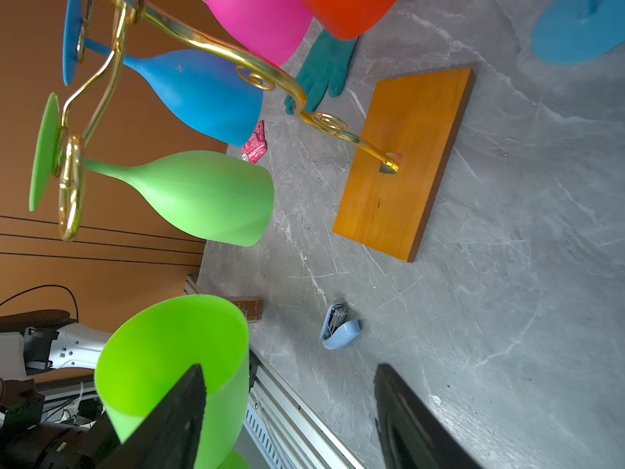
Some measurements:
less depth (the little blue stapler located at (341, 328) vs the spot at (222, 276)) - the little blue stapler located at (341, 328)
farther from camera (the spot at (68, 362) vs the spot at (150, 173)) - the spot at (68, 362)
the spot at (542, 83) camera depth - 27.3 cm
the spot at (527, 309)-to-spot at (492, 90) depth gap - 3.9 cm
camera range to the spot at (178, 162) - 20.8 cm
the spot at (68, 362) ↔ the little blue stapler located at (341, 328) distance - 48.9 cm
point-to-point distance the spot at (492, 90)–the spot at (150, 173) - 35.5 cm
